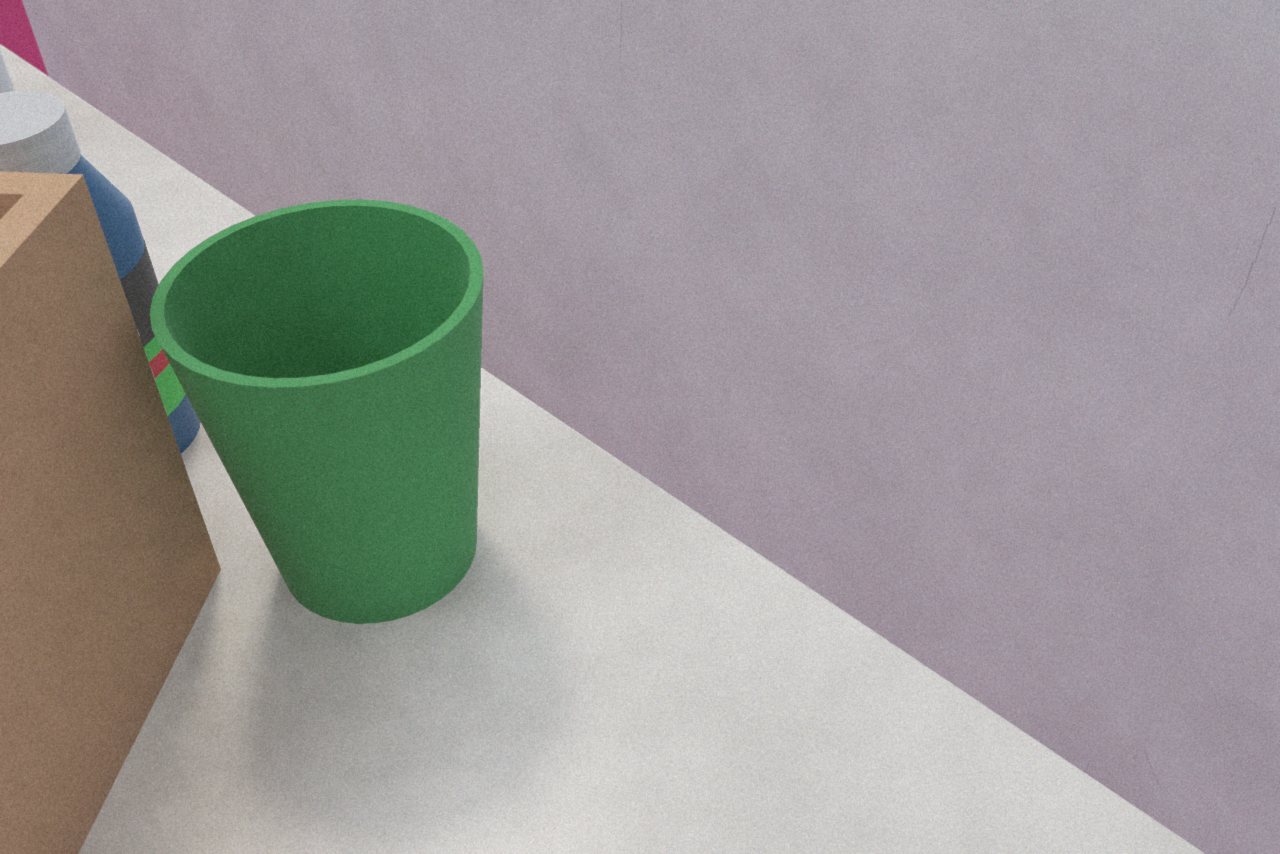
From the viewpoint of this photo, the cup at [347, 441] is 11 inches away.
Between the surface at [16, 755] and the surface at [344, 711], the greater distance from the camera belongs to the surface at [344, 711].
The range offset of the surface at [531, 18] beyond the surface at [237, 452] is 15 inches.
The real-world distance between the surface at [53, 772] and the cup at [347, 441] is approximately 4 inches.
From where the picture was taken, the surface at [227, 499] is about 14 inches away.
